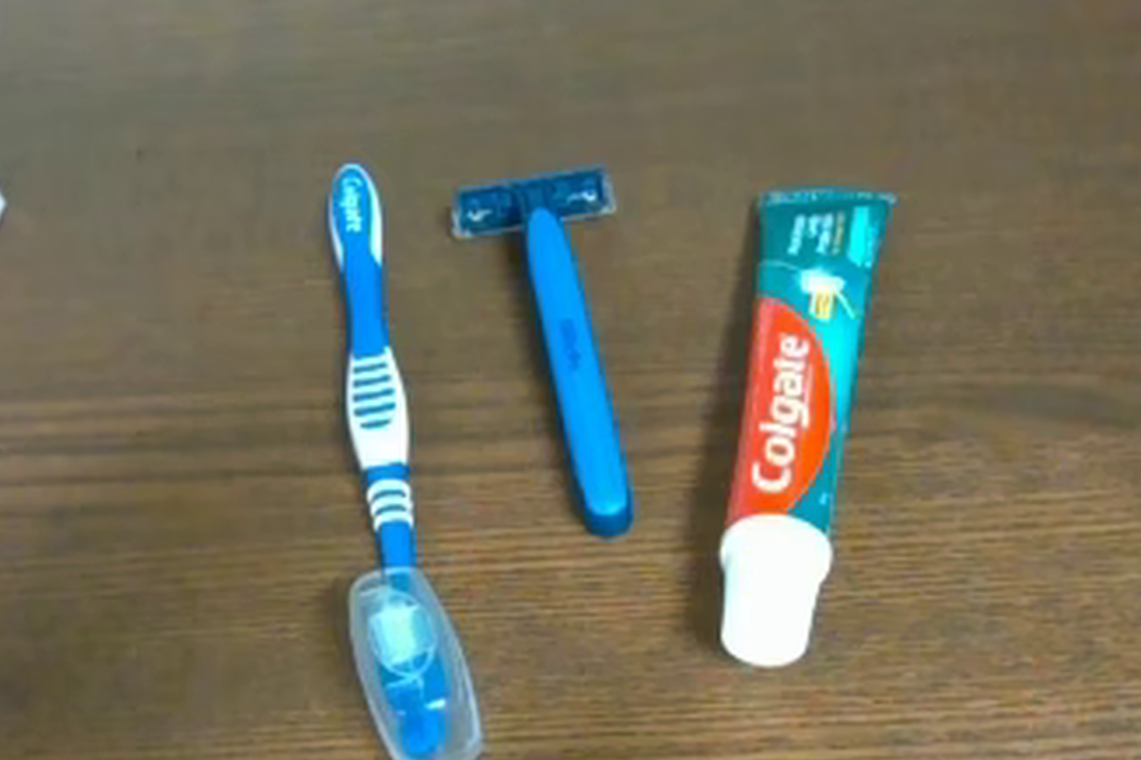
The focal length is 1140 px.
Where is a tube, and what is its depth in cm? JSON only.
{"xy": [820, 222], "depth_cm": 28.3}
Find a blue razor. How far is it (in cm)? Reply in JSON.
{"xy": [572, 194], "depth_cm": 30.3}
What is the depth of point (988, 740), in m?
0.213
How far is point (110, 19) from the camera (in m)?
0.389
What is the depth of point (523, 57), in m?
0.357
